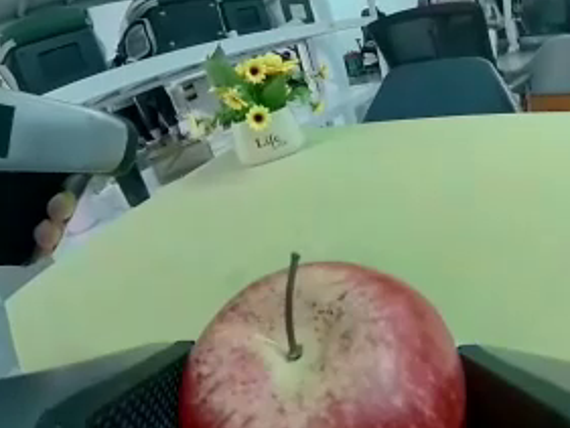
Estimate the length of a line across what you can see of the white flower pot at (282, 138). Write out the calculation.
Physical size ≈ 11.1 cm
Opposite edges: (236, 148), (298, 127)
Size in pixels = √((298 − 236)² + (148 − 127)²) = 65 px
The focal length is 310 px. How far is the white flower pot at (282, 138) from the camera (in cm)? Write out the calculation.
Depth = focal length × physical size ÷ size in pixels = 310 × 11.1 ÷ 65 = 52.9 cm
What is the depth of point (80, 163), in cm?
10.8
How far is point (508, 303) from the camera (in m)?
0.173
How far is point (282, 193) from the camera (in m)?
0.399
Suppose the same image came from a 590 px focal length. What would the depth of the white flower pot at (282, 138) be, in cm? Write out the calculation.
Depth = focal length × physical size ÷ size in pixels = 590 × 11.1 ÷ 65 = 100.8 cm
